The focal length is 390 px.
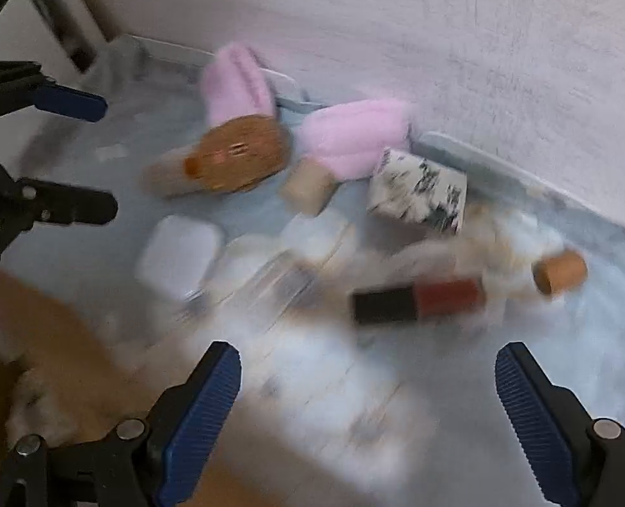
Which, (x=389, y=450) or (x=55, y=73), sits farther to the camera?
(x=55, y=73)

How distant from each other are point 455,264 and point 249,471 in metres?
0.18

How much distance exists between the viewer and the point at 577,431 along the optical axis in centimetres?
6.3

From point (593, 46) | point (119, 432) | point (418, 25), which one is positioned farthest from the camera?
point (418, 25)

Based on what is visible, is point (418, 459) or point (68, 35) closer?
point (418, 459)

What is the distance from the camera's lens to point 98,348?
0.26 meters

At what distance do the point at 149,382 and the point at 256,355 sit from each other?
8.2 centimetres

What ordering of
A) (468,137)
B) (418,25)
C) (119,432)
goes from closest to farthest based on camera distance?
(119,432)
(418,25)
(468,137)

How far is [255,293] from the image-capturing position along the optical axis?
256 mm

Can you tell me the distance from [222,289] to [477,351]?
0.550 feet

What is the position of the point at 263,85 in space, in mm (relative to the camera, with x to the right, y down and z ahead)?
(-41, -131, 290)

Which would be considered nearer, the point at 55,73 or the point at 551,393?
the point at 551,393

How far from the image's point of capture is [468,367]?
0.21 m

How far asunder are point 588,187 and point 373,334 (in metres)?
0.16

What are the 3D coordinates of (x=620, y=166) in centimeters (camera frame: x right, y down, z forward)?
(16.4, -4.7, 16.0)

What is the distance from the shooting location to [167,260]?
0.915ft

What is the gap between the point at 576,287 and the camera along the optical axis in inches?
8.31

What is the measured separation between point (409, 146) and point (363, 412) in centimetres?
17.2

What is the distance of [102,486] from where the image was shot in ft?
0.18

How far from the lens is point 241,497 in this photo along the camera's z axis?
19.4 centimetres

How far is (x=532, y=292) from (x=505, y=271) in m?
0.02

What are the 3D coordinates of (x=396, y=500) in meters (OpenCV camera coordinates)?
(0.042, 0.140, 0.187)

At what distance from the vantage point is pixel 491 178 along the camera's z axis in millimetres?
231
